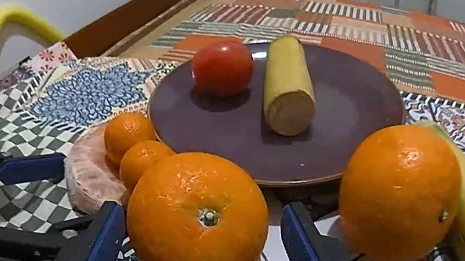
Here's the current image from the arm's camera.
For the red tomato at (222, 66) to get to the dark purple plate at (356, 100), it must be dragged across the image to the right.
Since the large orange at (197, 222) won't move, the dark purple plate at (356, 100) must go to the left in the image to meet it.
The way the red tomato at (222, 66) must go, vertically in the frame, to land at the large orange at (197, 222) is down.
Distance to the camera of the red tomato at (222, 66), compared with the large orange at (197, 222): farther.
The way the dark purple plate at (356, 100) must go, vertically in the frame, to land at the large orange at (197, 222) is down.
